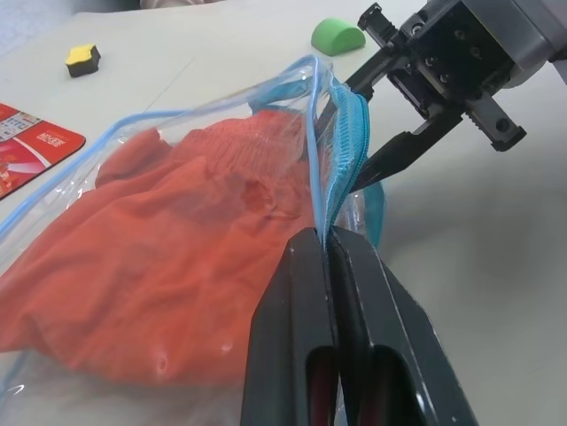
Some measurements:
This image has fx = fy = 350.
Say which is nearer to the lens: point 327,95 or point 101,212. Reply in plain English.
Comparing point 327,95 and point 101,212, the smaller distance from the camera belongs to point 327,95.
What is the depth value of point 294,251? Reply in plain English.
The z-distance from the camera to point 294,251 is 3.0 inches.
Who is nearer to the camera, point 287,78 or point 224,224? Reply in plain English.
Of point 224,224 and point 287,78, the one nearer the lens is point 224,224.
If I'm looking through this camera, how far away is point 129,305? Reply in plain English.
Point 129,305 has a depth from the camera of 5.8 inches.
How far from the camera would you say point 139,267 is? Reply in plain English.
Looking through the camera, point 139,267 is about 6.1 inches away.
